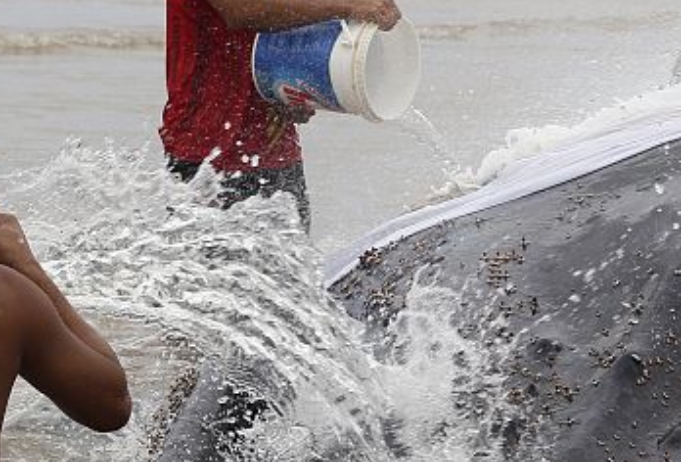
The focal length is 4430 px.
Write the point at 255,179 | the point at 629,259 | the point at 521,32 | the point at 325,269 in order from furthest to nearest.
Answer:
1. the point at 521,32
2. the point at 255,179
3. the point at 325,269
4. the point at 629,259

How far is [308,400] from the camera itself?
28.8 feet

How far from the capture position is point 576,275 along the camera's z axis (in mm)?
9425

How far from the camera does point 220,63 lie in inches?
535

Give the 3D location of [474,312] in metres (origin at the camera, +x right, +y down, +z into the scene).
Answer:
(0.29, 0.17, 9.43)

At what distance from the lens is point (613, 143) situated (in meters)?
10.8

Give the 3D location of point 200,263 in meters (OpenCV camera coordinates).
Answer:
(-0.33, 0.08, 10.35)

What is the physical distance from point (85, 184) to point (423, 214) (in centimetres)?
126

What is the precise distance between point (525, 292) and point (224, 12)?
3746 mm

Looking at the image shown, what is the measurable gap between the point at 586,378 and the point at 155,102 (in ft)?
57.1

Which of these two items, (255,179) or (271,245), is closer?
(271,245)

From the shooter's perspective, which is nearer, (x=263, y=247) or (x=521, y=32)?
(x=263, y=247)

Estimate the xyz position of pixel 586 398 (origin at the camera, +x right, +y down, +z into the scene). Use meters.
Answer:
(0.47, 0.32, 8.53)

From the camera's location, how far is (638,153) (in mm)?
10487

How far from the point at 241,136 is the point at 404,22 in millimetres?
777

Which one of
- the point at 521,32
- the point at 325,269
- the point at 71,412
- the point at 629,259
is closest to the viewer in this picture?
the point at 71,412

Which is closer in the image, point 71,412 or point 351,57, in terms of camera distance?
point 71,412

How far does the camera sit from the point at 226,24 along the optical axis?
13126 mm

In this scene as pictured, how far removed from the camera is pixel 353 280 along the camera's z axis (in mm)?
10593

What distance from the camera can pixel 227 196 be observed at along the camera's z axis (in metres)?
13.5

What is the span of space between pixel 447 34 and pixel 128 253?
2336 centimetres

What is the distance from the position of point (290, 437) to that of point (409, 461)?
315 millimetres

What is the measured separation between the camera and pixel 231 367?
30.7ft
